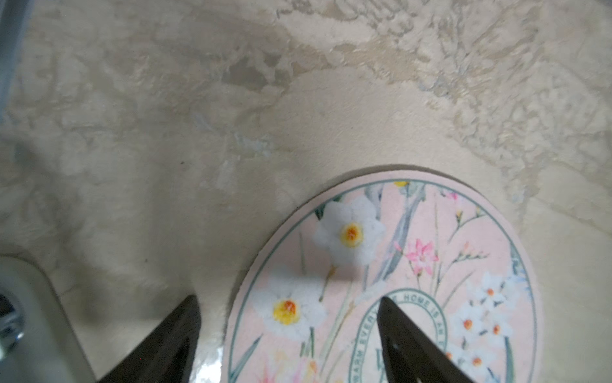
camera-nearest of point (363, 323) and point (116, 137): point (116, 137)
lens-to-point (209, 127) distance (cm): 9.0
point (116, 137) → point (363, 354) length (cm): 13.9
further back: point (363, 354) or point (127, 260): point (363, 354)
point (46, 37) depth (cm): 7.7
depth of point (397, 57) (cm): 10.7
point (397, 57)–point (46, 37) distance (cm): 14.6
